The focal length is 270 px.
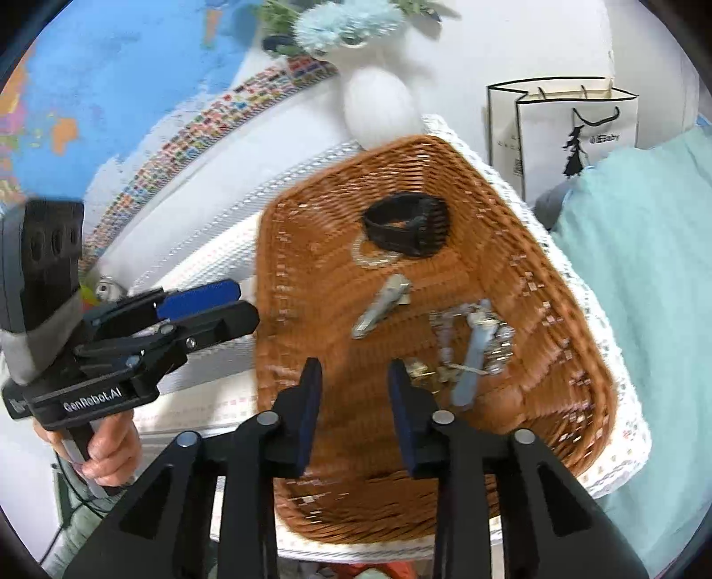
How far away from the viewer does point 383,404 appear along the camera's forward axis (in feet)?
0.56

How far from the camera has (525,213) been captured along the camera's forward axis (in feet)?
0.72

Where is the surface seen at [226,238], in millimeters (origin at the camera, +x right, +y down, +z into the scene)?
(-206, -92, 396)

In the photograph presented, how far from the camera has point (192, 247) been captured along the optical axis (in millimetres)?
431

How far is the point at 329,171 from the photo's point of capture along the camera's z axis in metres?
0.25

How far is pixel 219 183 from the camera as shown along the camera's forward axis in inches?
15.75

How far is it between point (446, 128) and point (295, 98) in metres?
0.22

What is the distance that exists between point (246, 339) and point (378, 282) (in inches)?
6.22

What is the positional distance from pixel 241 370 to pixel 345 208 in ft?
0.65

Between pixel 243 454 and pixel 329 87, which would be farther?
pixel 329 87

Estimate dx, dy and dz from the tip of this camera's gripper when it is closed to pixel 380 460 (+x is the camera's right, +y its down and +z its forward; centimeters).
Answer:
(1.5, 6.9, 2.5)

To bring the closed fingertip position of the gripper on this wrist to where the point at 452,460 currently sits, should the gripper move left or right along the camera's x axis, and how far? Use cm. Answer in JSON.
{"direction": "right", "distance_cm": 2.5}

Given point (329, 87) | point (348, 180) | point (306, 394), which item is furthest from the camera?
point (329, 87)

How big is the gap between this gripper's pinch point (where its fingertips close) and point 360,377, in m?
0.06

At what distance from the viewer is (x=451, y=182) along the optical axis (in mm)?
206

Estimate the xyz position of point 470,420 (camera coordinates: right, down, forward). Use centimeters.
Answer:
(7.1, 7.6, 14.6)

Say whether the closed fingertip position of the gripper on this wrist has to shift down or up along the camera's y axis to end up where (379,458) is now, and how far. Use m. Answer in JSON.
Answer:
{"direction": "down", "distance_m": 0.068}

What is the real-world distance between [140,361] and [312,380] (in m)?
0.07

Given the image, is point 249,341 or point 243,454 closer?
point 243,454

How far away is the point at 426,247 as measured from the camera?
19.9cm

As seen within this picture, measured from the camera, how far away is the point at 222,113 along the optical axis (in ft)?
1.00

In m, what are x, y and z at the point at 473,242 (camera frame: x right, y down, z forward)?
(0.088, -0.041, 0.189)

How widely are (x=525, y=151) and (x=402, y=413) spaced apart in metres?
0.41

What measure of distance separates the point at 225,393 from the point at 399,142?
30.8 centimetres

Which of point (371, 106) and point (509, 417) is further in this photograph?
point (371, 106)

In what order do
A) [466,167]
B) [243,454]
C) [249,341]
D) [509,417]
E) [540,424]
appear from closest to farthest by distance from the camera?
1. [243,454]
2. [540,424]
3. [509,417]
4. [466,167]
5. [249,341]

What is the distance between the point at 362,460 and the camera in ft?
0.52
